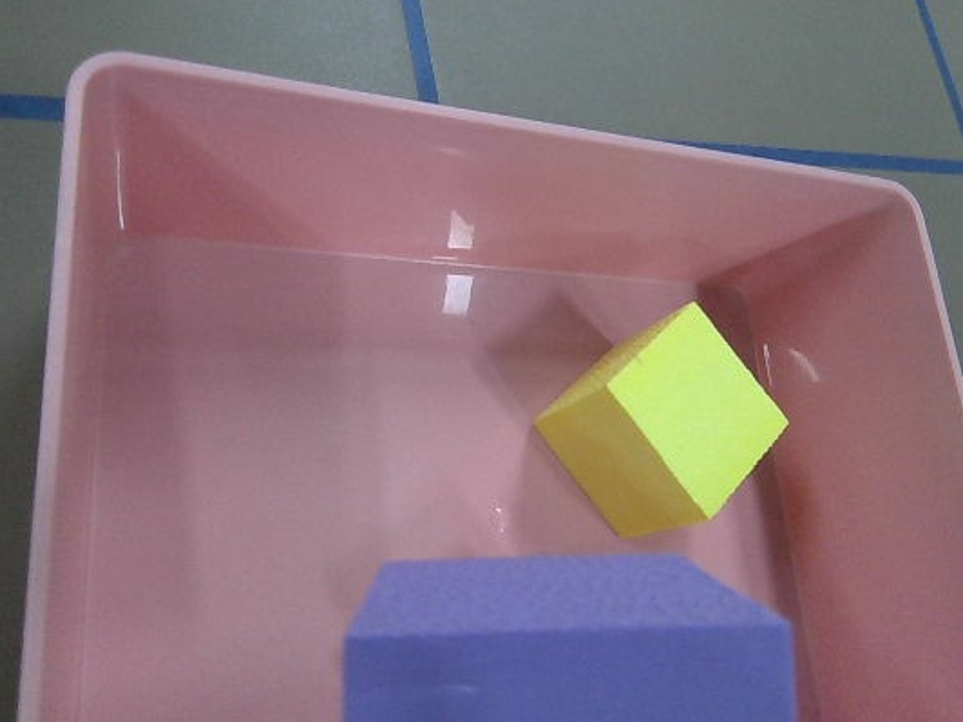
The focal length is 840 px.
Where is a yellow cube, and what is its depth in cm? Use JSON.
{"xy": [667, 422], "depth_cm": 31.1}
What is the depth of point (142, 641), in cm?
27.3
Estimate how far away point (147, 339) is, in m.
0.304
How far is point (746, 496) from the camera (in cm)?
38.4
